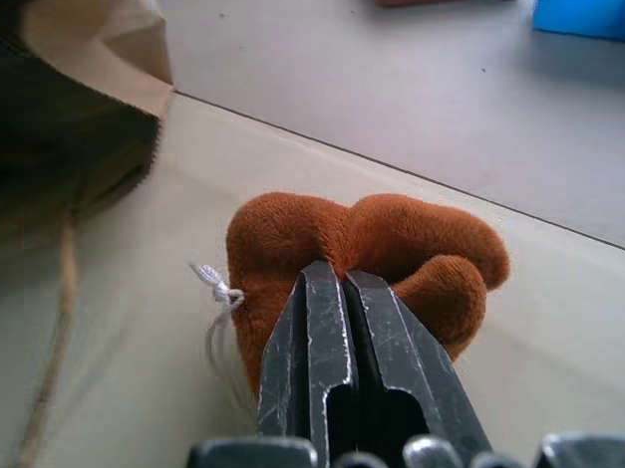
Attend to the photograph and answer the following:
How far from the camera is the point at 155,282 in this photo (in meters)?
0.15

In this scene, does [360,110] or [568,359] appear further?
[360,110]

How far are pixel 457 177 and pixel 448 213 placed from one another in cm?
7.2

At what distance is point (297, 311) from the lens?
7.6 cm

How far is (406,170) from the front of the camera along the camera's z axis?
176 mm

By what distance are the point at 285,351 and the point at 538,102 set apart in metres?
0.20

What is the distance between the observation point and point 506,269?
0.10m

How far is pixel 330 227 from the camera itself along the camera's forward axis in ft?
0.34

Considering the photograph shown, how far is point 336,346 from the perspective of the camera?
0.06m

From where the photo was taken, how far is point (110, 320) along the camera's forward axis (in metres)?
0.14

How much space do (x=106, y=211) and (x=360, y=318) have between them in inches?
5.97

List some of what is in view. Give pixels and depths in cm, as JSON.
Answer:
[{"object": "orange-brown plush toy", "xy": [390, 243], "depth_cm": 10.3}]

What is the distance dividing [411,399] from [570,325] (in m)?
0.09

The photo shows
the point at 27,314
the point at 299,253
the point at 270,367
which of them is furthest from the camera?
the point at 27,314

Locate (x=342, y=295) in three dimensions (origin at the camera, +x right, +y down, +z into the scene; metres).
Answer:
(0.006, 0.013, 0.083)

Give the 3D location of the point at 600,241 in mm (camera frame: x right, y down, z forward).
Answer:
(103, 3, 141)

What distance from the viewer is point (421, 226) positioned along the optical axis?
0.10 meters

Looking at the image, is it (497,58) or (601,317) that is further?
(497,58)
